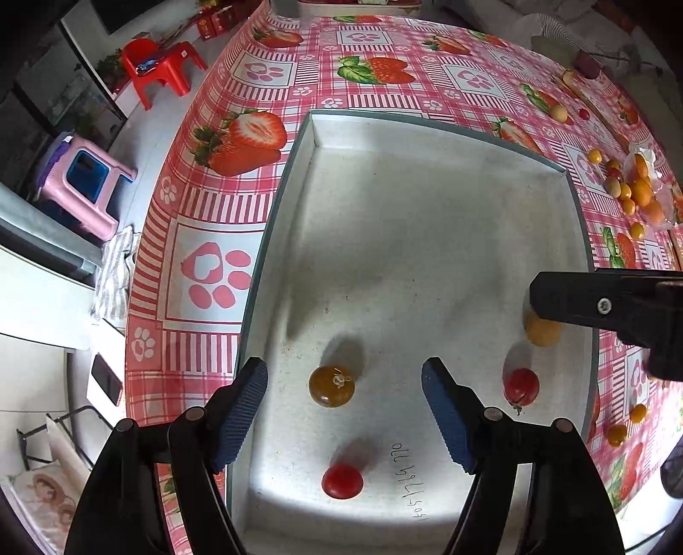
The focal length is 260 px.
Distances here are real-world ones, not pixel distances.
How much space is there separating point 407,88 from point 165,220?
0.834ft

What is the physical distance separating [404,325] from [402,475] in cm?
9.0

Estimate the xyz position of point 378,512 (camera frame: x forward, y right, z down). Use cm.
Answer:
(11.7, 2.1, 13.4)

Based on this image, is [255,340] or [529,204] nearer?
[255,340]

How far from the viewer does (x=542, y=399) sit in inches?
5.16

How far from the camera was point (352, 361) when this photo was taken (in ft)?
0.468

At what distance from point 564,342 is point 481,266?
0.090 m

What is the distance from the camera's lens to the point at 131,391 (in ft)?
0.310

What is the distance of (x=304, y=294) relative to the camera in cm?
15.4

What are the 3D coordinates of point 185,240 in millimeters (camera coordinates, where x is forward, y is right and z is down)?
(146, -103, -33)

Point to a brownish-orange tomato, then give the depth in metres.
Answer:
(332, 386), 0.120 metres

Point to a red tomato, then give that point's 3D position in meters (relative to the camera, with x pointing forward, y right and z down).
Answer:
[342,481], at (0.110, -0.001, 0.098)

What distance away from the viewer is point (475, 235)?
16.1 cm

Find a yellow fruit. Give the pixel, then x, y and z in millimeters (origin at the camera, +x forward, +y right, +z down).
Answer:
[542,331], at (130, 124, 25)

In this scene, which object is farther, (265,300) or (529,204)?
(529,204)

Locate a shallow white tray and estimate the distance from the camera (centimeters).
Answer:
[427, 213], 16.5 centimeters

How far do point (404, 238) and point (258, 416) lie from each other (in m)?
0.140

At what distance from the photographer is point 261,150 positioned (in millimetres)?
185

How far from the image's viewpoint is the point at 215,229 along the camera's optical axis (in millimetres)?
161

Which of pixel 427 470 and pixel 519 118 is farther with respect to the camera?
pixel 519 118

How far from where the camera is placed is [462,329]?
0.145 meters
